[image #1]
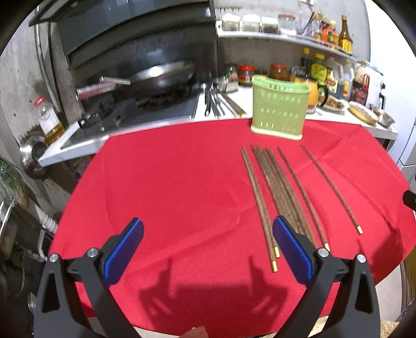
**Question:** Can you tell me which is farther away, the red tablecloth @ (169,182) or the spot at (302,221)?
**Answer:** The red tablecloth @ (169,182), by depth.

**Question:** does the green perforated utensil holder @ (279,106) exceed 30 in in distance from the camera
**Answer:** No

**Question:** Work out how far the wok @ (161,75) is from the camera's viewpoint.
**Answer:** 17.5 in, roughly.

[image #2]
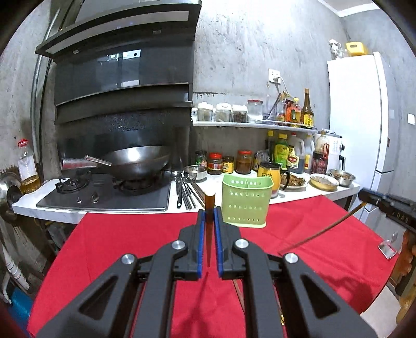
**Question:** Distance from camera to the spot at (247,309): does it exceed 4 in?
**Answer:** No

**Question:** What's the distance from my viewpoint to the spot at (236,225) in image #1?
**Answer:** Roughly 9.0 in.

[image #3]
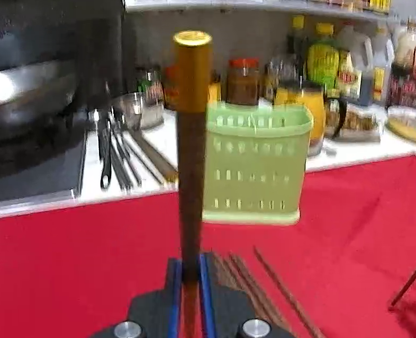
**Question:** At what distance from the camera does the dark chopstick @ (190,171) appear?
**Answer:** 3.0 in, roughly.

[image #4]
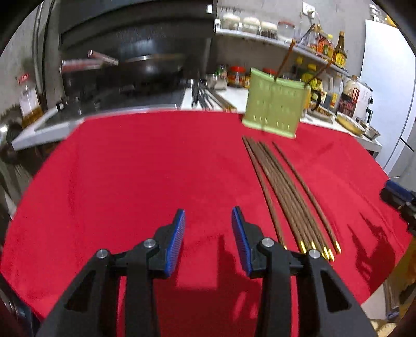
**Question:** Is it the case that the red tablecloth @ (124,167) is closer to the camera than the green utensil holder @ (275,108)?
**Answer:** Yes

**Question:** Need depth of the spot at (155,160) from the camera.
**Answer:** Roughly 9.8 in from the viewpoint.

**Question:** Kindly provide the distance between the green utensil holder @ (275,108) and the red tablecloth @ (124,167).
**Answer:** Best guess: 12.9 in.

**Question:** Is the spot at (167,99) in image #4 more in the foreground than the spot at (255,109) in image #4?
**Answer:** No

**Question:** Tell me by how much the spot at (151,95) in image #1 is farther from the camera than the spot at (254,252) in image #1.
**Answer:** By about 13.3 in.

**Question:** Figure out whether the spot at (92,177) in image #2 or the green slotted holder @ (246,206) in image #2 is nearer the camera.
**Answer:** Looks like the green slotted holder @ (246,206) in image #2.

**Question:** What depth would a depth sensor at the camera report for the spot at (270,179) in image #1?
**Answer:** 11.0 in.

